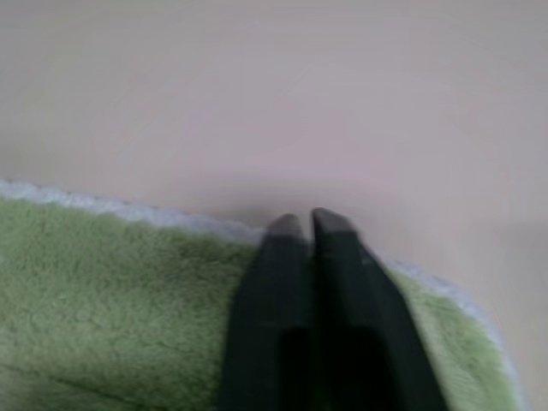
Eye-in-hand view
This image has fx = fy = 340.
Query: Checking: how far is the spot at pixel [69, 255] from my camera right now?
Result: approx. 9.3 cm
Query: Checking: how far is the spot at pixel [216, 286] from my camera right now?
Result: approx. 9.0 cm
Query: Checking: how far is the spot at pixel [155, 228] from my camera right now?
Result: approx. 9.8 cm
